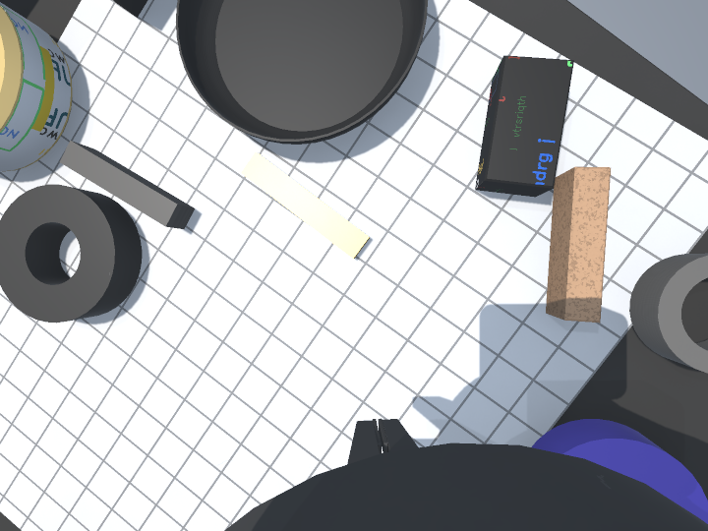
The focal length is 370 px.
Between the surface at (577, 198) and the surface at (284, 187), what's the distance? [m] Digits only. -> 0.13
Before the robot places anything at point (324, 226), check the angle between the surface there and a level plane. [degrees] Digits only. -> 0
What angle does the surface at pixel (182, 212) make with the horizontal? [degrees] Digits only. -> 90
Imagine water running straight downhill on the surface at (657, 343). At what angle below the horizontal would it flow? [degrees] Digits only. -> 89
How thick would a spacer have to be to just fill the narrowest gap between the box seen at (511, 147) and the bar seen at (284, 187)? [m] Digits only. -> 0.06
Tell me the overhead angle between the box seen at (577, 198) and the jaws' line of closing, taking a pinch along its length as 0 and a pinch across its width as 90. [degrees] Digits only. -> 85
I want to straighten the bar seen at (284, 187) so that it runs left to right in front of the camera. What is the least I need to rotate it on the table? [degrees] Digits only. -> 37
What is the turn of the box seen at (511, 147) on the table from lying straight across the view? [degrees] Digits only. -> 82
